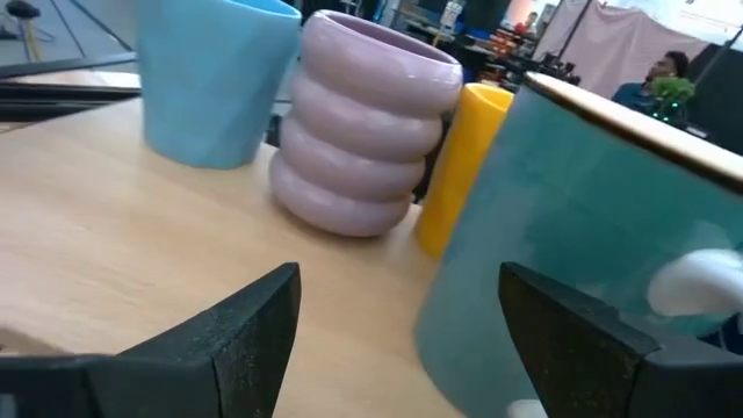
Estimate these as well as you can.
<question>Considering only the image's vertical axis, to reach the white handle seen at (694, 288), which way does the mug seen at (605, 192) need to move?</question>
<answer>down</answer>
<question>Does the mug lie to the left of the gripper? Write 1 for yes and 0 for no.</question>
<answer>0</answer>
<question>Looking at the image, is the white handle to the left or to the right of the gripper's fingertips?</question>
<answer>right</answer>
